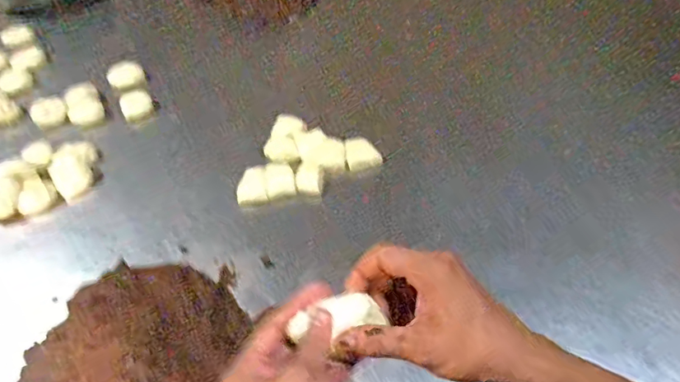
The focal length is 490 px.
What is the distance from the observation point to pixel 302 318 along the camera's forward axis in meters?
0.352

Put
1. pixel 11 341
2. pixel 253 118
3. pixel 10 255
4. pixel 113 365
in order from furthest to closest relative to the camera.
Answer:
pixel 253 118
pixel 10 255
pixel 11 341
pixel 113 365

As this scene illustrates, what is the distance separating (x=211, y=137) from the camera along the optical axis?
0.869 m

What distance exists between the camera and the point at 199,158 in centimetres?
84.1

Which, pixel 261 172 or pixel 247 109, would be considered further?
pixel 247 109

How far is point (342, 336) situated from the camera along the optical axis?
33.6 centimetres

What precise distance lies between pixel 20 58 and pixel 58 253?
0.511 metres

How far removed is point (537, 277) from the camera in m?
0.646

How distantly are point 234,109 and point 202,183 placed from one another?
158 millimetres

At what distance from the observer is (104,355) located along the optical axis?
0.530 metres

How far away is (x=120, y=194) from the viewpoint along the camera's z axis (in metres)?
0.796

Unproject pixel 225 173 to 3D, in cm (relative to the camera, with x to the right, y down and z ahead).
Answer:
(-18.8, -2.9, 80.6)

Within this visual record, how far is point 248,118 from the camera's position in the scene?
87.3 cm

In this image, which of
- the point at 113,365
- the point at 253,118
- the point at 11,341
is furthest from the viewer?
the point at 253,118

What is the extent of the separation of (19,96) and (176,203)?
427 mm

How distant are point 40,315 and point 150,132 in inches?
13.79

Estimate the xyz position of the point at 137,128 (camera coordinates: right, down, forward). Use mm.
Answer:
(-360, -112, 878)

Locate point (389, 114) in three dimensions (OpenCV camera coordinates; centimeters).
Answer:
(8.1, -12.4, 78.8)

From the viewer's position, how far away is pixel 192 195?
786mm

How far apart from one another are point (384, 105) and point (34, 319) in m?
0.582

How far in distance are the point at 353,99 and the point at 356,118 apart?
3.4cm

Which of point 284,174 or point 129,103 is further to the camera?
point 129,103
